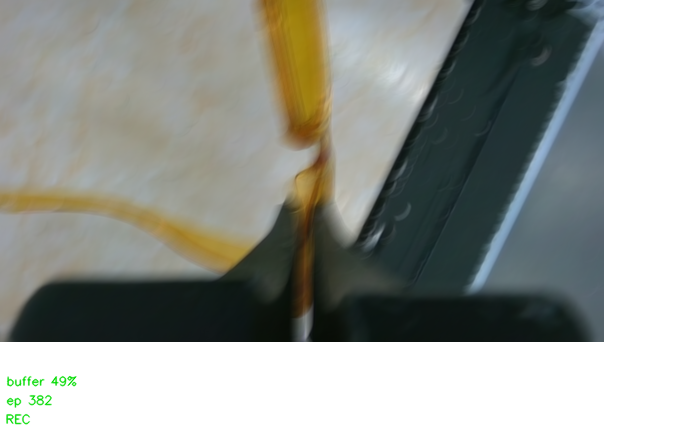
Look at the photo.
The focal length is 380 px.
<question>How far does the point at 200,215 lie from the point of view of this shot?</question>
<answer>33.3 centimetres</answer>
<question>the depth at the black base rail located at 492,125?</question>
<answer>35.7 centimetres</answer>
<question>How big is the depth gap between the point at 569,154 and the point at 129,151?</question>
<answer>5.0 centimetres</answer>
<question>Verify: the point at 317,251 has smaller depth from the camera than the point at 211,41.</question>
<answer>yes</answer>
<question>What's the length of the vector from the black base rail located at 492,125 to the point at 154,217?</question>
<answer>31.8 centimetres</answer>
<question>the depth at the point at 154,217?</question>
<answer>32.8 centimetres</answer>
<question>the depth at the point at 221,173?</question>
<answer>33.2 centimetres</answer>
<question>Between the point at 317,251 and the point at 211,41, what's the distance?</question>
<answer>27.2 centimetres</answer>
